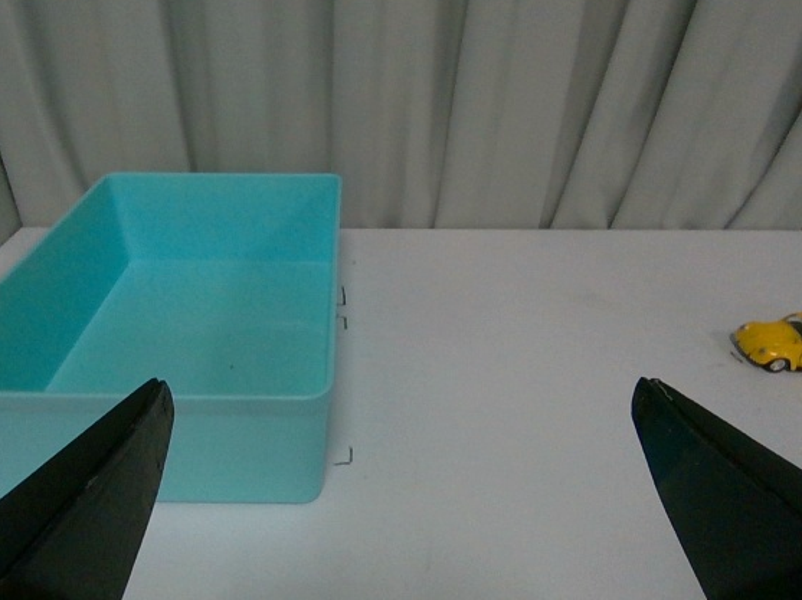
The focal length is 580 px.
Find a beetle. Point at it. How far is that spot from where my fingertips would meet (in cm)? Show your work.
Where the fingertips would meet: pixel (392, 384), depth ≈ 10.2 cm
Beetle: pixel (771, 343), depth ≈ 47.8 cm
Forward = object depth - fingertip depth = 47.8 - 10.2 = 37.6 cm
Right of the fingertips ≈ 35.1 cm
Down from the fingertips ≈ 4.6 cm
Distance = √(forward² + right² + down²) = √(37.6² + 35.1² + 4.6²) = 51.6 cm
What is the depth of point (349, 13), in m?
0.531
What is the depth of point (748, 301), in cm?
59.5
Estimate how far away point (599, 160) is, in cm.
62.3
